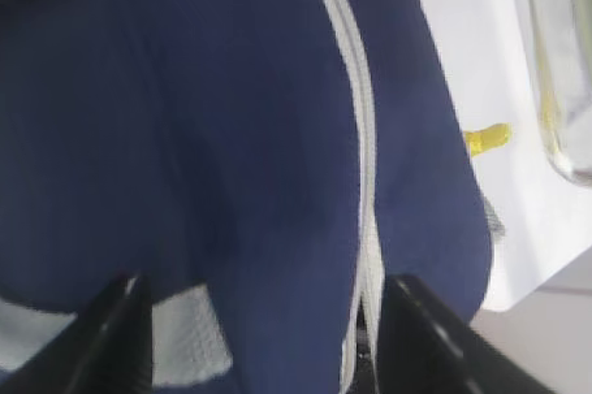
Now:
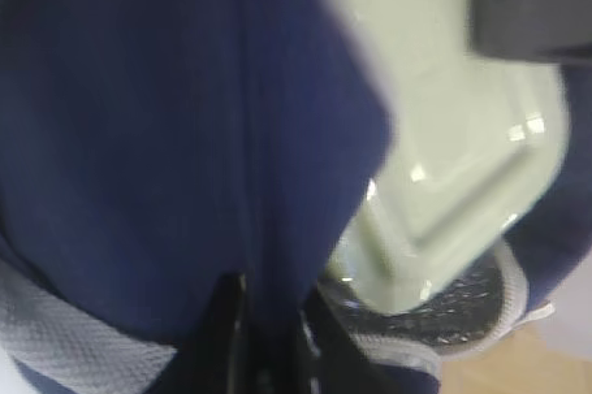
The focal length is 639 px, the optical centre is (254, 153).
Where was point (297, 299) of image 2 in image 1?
on the gripper
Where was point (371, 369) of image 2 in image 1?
on the gripper
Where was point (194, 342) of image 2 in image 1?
on the gripper
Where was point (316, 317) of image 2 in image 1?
on the gripper
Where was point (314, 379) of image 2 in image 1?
on the gripper
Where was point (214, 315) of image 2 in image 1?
on the gripper
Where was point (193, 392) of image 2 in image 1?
on the gripper
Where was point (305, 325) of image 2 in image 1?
on the gripper
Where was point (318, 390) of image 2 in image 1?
on the gripper
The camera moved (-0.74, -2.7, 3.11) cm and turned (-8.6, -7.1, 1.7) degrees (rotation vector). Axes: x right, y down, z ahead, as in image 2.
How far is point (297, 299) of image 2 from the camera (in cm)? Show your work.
In image 1: it moves with the camera, so can't triangulate
Estimated depth ~ 10.7 cm
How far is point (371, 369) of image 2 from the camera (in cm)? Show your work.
In image 1: it moves with the camera, so can't triangulate
Estimated depth ~ 8.5 cm
